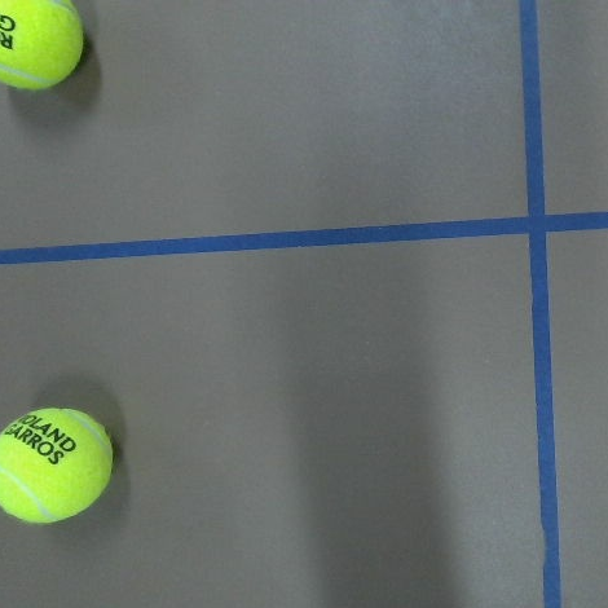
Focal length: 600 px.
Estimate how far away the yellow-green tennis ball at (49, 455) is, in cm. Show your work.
Actual size ≈ 6.6 cm
Opposite edges: (49, 409), (49, 521)
Size in the image = 521 − 409 = 112 px
Depth = focal length × actual size ÷ size in the image = 600 × 6.6 ÷ 112 = 35.4 cm
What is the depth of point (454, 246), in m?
0.370
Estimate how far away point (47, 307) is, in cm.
40.7
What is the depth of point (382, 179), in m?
0.375
